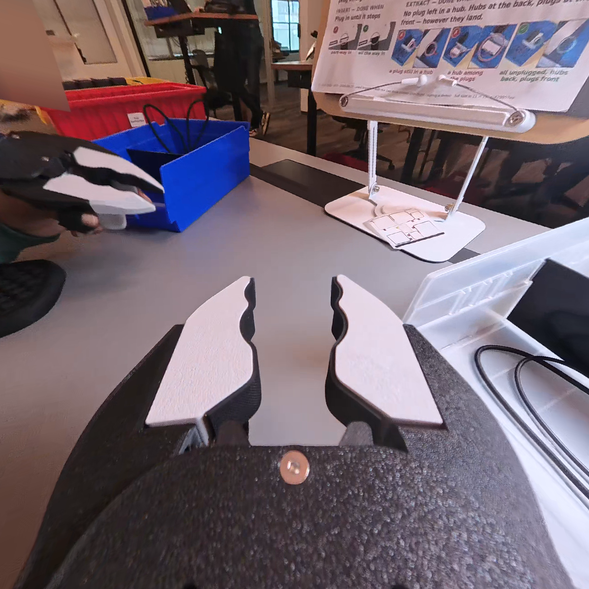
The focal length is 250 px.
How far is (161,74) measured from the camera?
14.692ft

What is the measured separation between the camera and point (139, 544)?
0.132 feet

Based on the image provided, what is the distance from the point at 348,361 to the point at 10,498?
255mm

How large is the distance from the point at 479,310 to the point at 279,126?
4828mm

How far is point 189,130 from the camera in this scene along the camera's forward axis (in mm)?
555

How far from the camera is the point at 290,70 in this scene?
70.26 inches

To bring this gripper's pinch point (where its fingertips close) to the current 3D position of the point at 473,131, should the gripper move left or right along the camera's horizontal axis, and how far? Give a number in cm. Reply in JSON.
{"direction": "right", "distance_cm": 19.5}

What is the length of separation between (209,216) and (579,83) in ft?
1.51

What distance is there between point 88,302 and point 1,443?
0.15 metres

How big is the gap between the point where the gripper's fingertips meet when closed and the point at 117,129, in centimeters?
84.5

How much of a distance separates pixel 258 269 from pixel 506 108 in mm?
305

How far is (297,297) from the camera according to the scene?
29.6cm

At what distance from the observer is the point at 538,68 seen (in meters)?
0.22

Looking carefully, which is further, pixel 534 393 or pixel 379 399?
pixel 534 393

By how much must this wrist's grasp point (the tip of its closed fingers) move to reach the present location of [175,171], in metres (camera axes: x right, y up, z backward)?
(-0.168, 0.167, -0.207)

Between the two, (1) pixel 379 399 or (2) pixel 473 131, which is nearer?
(1) pixel 379 399

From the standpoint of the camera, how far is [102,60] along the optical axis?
191.76 inches

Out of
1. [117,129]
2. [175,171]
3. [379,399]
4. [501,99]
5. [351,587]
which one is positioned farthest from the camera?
[117,129]

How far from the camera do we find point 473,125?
26.2 cm

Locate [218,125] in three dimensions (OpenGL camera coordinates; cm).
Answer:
(-16.3, 36.3, -53.1)

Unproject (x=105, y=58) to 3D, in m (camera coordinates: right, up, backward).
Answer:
(-3.736, 4.657, -4.882)

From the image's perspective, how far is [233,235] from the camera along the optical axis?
0.39 metres

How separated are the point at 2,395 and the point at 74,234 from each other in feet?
0.69

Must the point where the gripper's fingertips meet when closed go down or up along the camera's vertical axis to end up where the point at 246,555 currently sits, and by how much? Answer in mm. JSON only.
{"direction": "down", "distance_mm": 50}

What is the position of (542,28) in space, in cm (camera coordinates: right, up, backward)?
(21.9, 23.4, -21.8)

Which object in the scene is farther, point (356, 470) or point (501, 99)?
point (501, 99)

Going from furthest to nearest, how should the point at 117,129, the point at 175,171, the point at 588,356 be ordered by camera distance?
the point at 117,129
the point at 175,171
the point at 588,356
